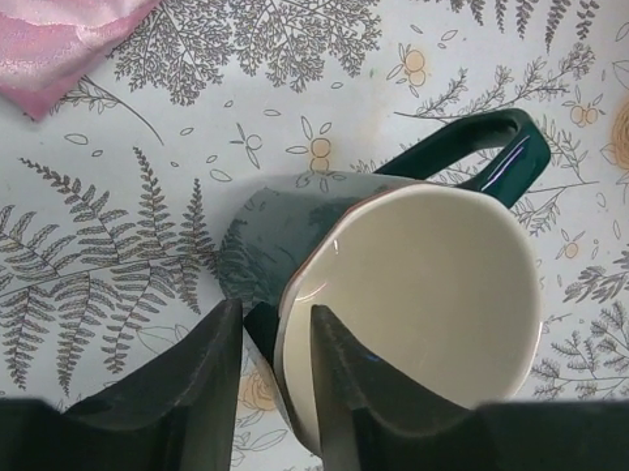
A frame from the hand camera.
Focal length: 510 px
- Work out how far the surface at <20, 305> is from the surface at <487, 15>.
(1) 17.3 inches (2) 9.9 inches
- 2
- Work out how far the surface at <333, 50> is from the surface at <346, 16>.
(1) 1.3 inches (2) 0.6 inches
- 2
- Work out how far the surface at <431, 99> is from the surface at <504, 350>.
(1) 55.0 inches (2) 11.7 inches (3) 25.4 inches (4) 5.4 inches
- 4
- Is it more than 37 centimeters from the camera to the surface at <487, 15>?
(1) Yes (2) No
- 2
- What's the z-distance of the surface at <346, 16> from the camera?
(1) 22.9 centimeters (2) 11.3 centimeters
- 1
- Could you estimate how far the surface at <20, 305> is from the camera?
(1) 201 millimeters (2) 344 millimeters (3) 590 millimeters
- 1
